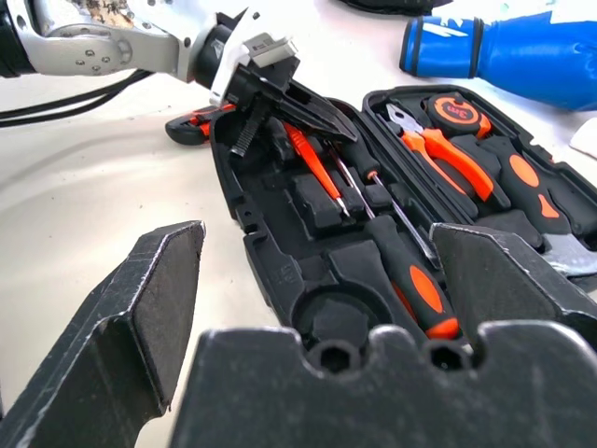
Determine whether the black-and-orange screwdriver at pixel 417,282 is located at a distance greater than 400 mm from the camera.
a. Yes b. No
=> b
Of the two, the surface at 153,409 and the surface at 118,201, which is closest to the camera?
a. the surface at 153,409 b. the surface at 118,201
=> a
depth from camera for the surface at 139,125
a. 203 mm b. 129 mm c. 320 mm d. 82 mm
=> c
Checking: how far is the surface at 211,386 from my camera right now?
a. 46 mm b. 21 mm
=> a
Report the depth value at the surface at 130,354.
a. 101 mm b. 61 mm c. 274 mm d. 166 mm
=> b
